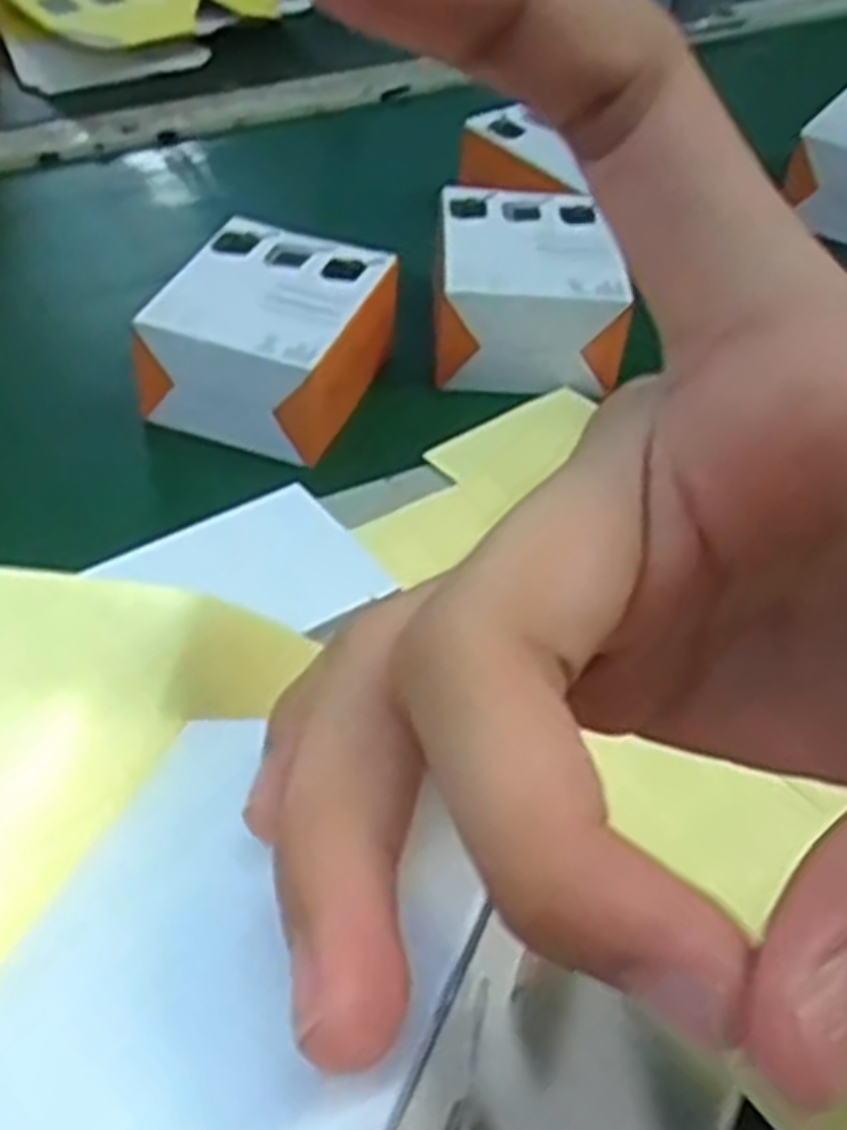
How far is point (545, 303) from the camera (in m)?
0.644
